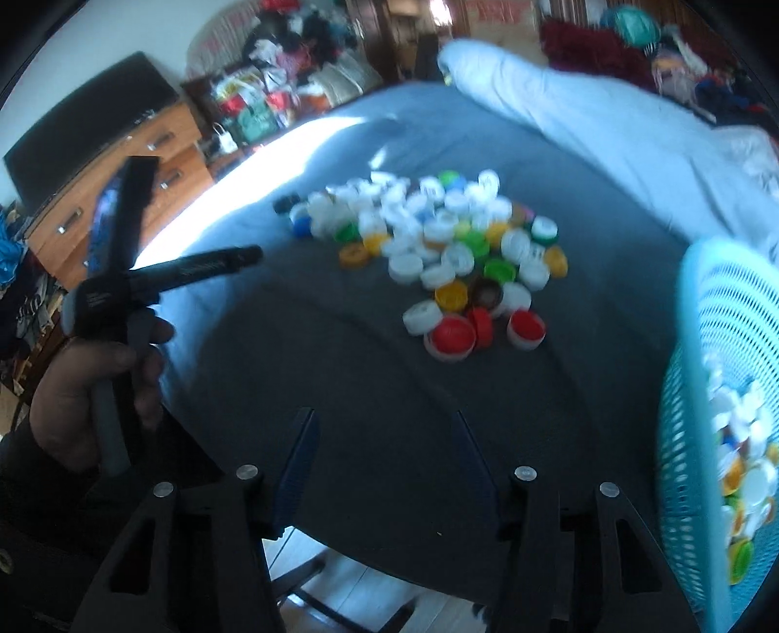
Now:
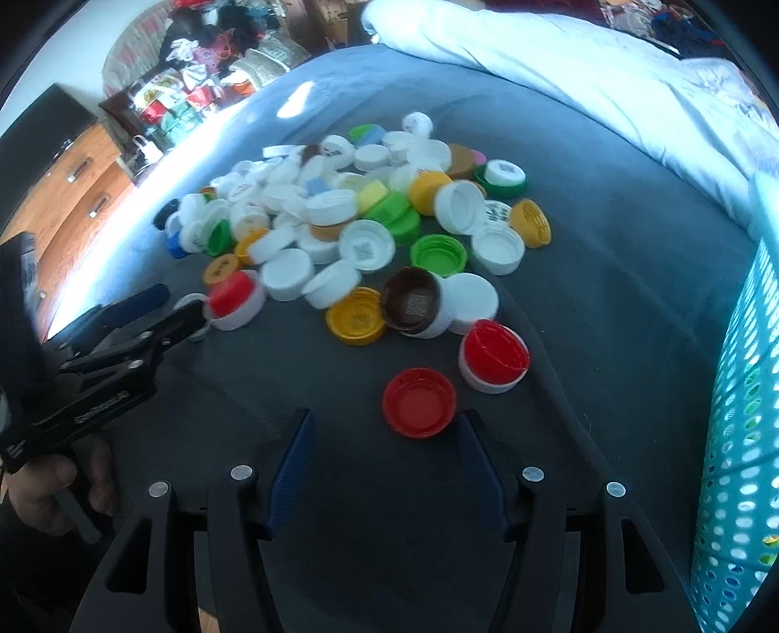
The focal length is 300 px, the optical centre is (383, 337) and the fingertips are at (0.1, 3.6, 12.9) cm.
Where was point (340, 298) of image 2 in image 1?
[443, 285]
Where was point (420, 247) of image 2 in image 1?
[490, 265]
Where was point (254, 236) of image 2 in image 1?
[377, 238]
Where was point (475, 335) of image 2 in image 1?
[517, 316]
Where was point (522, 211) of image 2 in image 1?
[552, 253]
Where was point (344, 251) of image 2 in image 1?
[443, 259]
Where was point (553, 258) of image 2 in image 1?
[567, 286]
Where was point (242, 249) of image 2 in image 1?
[370, 244]
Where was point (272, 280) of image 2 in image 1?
[397, 268]
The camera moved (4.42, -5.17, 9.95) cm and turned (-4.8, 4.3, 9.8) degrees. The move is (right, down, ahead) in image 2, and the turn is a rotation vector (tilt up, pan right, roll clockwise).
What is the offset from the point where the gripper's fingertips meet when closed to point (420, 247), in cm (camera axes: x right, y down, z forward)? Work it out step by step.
In image 1: (490, 265)
Lens distortion: too large to triangulate
Estimated depth ≈ 16.1 cm
Right of the camera ≈ 2.1 cm
Down from the camera ≈ -5.0 cm
Offset = (right, down, depth) - fingertips = (2.1, -5.0, 16.1) - (0.1, 3.6, 12.9) = (2.0, -8.6, 3.2) cm
Is that point where the fingertips would close? no
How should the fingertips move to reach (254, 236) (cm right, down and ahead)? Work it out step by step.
In image 1: (377, 238)
Lens distortion: too large to triangulate
Estimated depth ≈ 19.0 cm
Right of the camera ≈ -9.1 cm
Down from the camera ≈ -7.1 cm
Offset = (right, down, depth) - fingertips = (-9.1, -7.1, 19.0) - (0.1, 3.6, 12.9) = (-9.2, -10.7, 6.1) cm
Is that point where the fingertips would close? no
